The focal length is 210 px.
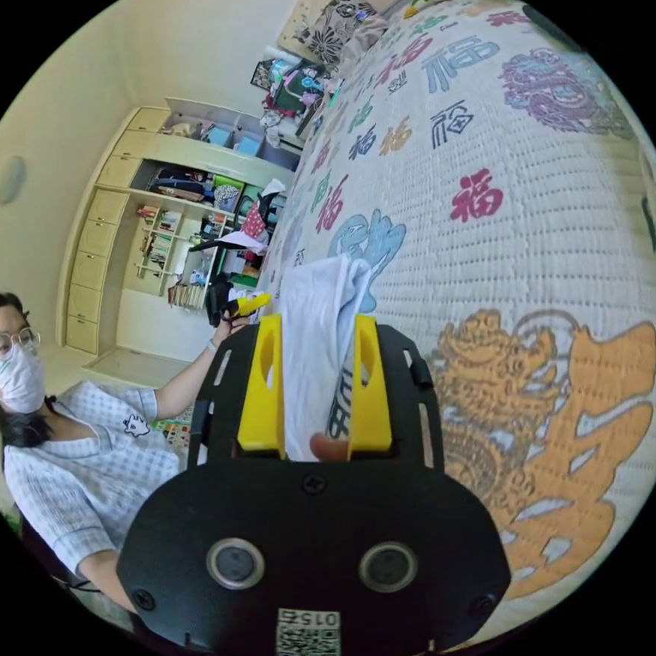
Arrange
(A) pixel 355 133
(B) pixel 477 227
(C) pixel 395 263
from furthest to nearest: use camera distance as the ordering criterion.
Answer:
(A) pixel 355 133, (C) pixel 395 263, (B) pixel 477 227

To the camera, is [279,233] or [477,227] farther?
[279,233]

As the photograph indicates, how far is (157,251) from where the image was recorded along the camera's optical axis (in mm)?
1929

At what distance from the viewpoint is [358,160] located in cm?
25.9

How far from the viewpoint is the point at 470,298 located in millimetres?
106

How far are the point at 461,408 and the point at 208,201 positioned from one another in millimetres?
2629

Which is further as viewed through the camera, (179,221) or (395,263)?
(179,221)

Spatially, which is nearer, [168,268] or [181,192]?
[181,192]

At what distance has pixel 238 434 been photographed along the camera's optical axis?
2.38 inches

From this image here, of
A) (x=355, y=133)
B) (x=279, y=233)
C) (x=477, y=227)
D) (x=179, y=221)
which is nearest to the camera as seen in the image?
(x=477, y=227)

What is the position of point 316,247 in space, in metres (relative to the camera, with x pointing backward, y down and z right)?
(-0.339, -0.136, -0.019)

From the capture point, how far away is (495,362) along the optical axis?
0.087 m

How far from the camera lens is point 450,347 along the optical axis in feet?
0.371

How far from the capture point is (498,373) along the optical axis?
0.276 ft

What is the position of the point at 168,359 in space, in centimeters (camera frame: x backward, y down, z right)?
(-235.1, 43.8, -215.9)

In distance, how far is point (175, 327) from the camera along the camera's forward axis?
2313 mm

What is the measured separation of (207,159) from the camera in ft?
5.183

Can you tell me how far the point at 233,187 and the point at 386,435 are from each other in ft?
8.429

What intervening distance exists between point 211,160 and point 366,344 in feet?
8.668

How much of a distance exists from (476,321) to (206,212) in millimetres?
2580

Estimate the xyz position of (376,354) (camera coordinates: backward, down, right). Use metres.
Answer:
(-0.091, 0.012, 0.021)

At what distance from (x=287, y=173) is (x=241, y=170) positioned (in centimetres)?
52.3

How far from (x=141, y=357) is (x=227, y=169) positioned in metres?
2.521
